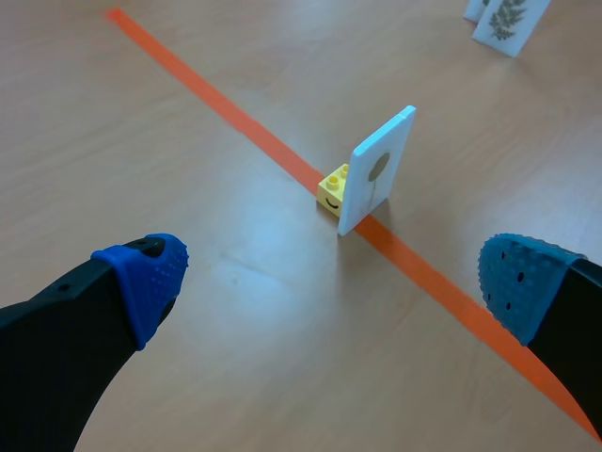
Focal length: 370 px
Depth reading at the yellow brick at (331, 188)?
It's roughly 0.272 m from the lens.
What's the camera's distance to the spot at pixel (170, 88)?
0.334 m or so.
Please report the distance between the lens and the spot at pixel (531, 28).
It's 0.393 m away.
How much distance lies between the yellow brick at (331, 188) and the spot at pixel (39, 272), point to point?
Estimated: 0.204 m.
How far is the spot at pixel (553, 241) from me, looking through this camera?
Approximately 0.281 m.
